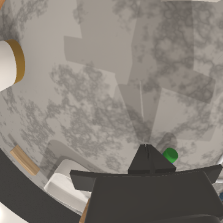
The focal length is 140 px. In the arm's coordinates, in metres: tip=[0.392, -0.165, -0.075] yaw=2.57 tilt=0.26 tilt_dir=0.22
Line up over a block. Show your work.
Block: pixel (24, 160)
Going straight down, the gripper lands at: (145, 144)
Offset right in the picture ≈ -0.257 m
Offset up in the picture ≈ -0.118 m
Picture right, in the arm's axes = (cos(yaw), sin(yaw)) = (cos(2.57), sin(2.57)) = (-0.841, 0.541)
Picture up, in the arm's axes = (-sin(yaw), cos(yaw)) = (-0.541, -0.841)
Move = offset right × picture right + offset up × picture up = -0.257 × (-0.841, 0.541) + (-0.118) × (-0.541, -0.841) = (0.280, -0.040) m
New position = tip + move = (0.392, -0.165) + (0.280, -0.040) = (0.672, -0.205) m
Distance to move = √(0.280² + (-0.040)²) = 0.283 m
Already lined up (within 0.02 m)? 0.283 ≥ 0.02, so no
